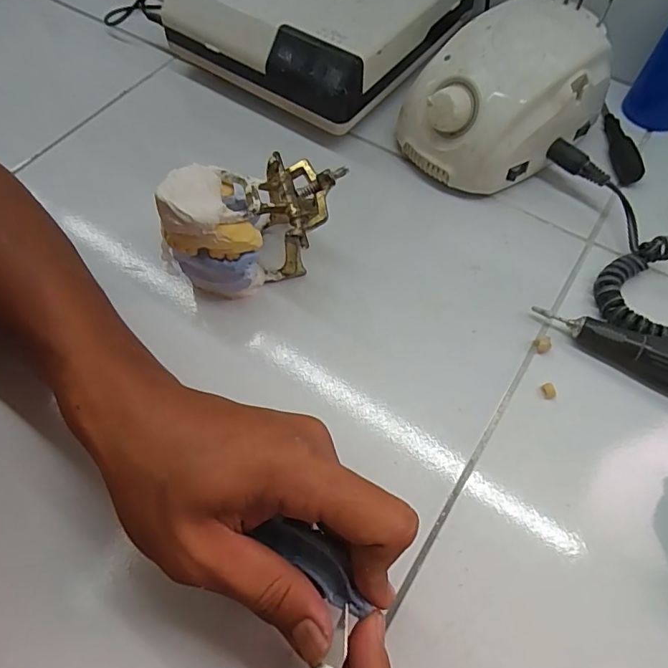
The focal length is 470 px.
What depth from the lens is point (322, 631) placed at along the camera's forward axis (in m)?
0.191

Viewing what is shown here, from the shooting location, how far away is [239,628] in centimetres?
23.5

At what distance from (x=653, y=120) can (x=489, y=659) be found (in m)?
0.412

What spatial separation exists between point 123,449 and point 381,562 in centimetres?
11.4

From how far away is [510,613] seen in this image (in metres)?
0.236

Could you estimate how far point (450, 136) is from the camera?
1.095ft

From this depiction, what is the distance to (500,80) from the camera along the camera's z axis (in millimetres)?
314

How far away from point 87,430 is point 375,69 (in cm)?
31.3

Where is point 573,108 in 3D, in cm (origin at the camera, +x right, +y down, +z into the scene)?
(16.7, -15.8, 33.0)

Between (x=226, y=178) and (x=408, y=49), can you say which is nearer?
(x=226, y=178)

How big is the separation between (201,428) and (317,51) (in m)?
0.282

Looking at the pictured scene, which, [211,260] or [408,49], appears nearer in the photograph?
[211,260]

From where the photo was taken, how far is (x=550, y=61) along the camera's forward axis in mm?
313

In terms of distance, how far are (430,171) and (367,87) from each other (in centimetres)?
7.9

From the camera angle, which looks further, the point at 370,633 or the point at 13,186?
the point at 13,186

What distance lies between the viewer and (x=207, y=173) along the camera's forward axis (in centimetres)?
27.5

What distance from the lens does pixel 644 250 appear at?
315 mm

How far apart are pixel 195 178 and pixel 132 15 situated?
0.286m

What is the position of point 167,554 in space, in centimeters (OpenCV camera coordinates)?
(-6.5, 8.6, 18.7)

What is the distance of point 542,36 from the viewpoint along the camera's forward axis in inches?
12.45

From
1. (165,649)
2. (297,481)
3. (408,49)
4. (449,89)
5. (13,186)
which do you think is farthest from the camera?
(408,49)

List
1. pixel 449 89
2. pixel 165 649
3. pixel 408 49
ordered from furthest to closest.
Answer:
1. pixel 408 49
2. pixel 449 89
3. pixel 165 649

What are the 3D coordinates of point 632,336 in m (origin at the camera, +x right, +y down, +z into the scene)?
(0.178, 0.001, 0.287)
